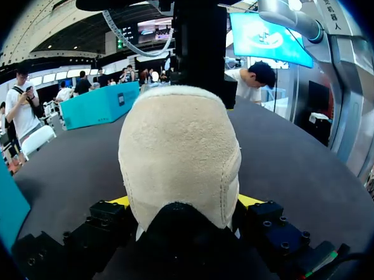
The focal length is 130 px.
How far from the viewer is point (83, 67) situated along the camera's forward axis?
469.8 cm

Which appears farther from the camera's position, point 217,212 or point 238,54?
point 238,54

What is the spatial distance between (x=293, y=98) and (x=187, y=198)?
1.98m

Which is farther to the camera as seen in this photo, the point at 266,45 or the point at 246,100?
the point at 266,45

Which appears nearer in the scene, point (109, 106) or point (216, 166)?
point (216, 166)

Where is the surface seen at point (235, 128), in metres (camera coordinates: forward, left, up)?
(0.324, -0.124, 0.029)

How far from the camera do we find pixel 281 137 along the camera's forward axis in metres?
0.27

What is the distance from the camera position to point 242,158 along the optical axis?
0.21m

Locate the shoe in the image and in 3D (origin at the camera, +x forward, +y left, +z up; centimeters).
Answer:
(179,148), at (5.9, 0.3, -0.4)

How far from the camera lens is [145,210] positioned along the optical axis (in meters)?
0.06

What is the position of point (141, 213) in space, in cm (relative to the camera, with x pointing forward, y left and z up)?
(6.4, 2.6, -4.1)

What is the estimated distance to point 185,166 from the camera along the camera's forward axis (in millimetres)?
59

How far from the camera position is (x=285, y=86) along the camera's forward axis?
160.6cm

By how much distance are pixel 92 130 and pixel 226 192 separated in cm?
49.6

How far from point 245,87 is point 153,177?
4.102 ft

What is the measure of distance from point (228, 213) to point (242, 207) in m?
0.02

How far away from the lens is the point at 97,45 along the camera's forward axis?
4.52 m

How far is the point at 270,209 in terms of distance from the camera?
63mm
